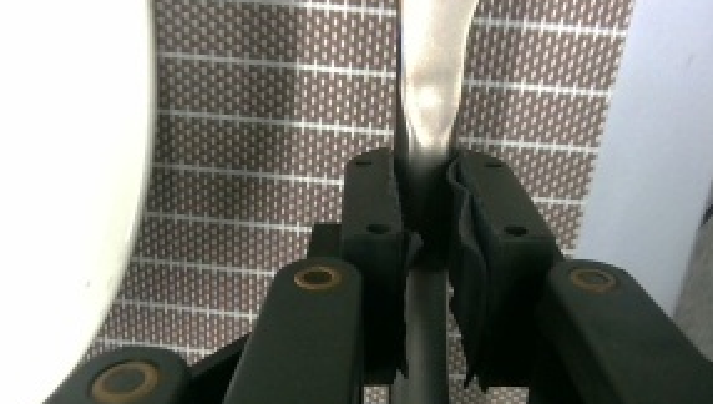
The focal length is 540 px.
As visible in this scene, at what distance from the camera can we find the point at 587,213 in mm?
128

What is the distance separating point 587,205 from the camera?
0.419 feet

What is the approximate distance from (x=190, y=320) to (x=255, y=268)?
0.081 feet

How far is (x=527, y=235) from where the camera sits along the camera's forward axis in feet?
0.258

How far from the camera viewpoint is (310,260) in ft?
0.257

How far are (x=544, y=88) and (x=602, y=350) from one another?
75 mm

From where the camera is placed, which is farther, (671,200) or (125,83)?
(671,200)

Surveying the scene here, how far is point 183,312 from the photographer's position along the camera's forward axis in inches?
5.76

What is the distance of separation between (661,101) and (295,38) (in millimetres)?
83

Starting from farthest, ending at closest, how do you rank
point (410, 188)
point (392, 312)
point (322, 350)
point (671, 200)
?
1. point (671, 200)
2. point (410, 188)
3. point (392, 312)
4. point (322, 350)

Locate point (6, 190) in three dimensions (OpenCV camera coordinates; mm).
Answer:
(-77, -2, 123)

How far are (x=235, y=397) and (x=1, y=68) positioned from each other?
102mm

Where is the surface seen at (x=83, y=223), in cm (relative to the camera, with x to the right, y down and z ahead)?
(-5.4, 0.4, 11.0)

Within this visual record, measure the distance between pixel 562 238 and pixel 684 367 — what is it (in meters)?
0.076

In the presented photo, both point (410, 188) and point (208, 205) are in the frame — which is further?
point (208, 205)

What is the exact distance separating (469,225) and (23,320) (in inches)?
3.91

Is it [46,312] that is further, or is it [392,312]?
[46,312]

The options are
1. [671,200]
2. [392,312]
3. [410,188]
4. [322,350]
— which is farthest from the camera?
[671,200]

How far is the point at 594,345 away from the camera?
0.060 meters

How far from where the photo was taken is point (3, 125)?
122mm

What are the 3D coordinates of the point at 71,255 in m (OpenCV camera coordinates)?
(-0.058, 0.011, 0.113)

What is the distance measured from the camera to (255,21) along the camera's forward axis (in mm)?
120

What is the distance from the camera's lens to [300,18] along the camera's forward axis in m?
0.119
